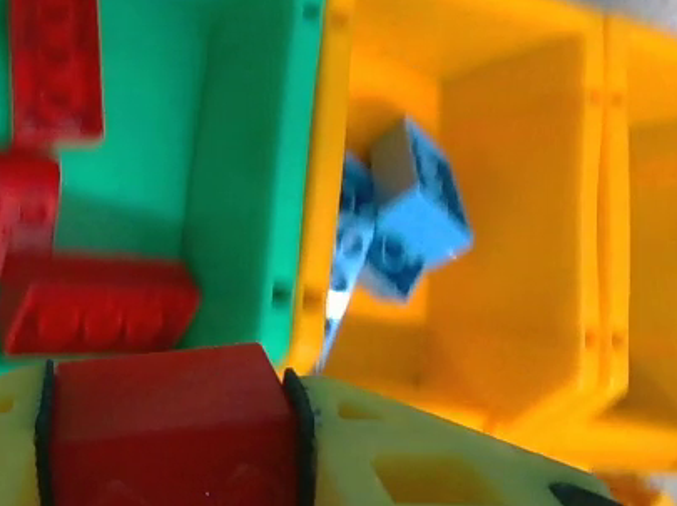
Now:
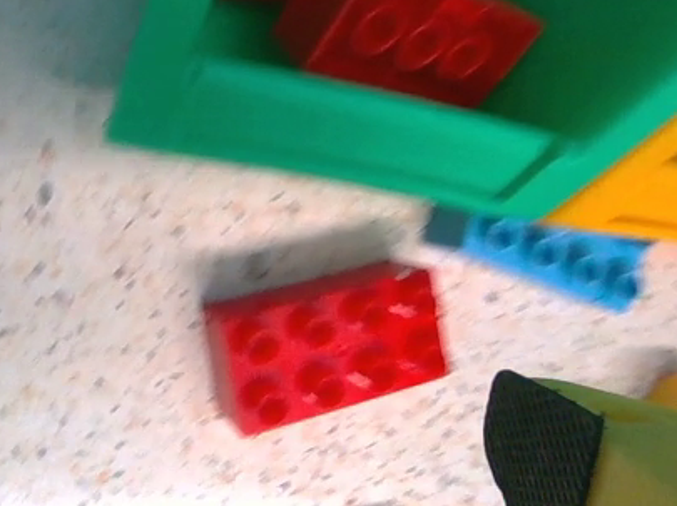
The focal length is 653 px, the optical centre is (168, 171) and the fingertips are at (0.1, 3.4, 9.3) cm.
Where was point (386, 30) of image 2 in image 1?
[65, 322]
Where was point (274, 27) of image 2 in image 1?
out of view
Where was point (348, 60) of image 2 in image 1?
[38, 343]
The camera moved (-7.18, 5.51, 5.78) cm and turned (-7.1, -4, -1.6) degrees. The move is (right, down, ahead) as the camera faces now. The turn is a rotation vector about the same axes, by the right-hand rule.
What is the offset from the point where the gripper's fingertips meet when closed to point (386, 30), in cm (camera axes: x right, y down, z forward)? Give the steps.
In image 1: (65, 322)
Lens distortion: small
Corrected for the turn = (65, 322) rotated by (7.1, 4, 1.6) degrees = (110, 236)
Parallax in x = 110 − 386 = -276 px
Pixels from centre = 110 − 168 = -58 px
Depth = (focal length × move right − pixels from centre × move ahead) ÷ parallax = (653 × (-7.18) − (-58) × 5.78) ÷ (-276) = (-4688.54 − (-335.24)) ÷ (-276) = -4353.3 ÷ (-276) = 15.8 cm
Right of the camera = (x − centre x) × depth ÷ focal length = (386 − 168) × 15.8 ÷ 653 = 5.3 cm
Down from the camera = (y − centre y) × depth ÷ focal length = (30 − 171) × 15.8 ÷ 653 = -3.4 cm
From the fingertips = (right, down, depth) − fingertips = (5.3, -3.4, 15.8) − (0.1, 3.4, 9.3) = (5.2, -6.8, 6.5) cm
Would the fingertips close on that exact spot? no
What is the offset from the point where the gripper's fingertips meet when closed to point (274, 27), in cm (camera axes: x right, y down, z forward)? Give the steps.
In image 1: out of view, so can't triangulate
Estimated depth ≈ 16.9 cm
Right of the camera = (x − centre x) × depth ÷ focal length = (274 − 168) × 16.9 ÷ 653 = 2.7 cm
Down from the camera = (y − centre y) × depth ÷ focal length = (27 − 171) × 16.9 ÷ 653 = -3.7 cm
From the fingertips = (right, down, depth) − fingertips = (2.7, -3.7, 16.9) − (0.1, 3.4, 9.3) = (2.6, -7.1, 7.6) cm
Would the fingertips close on that exact spot? no
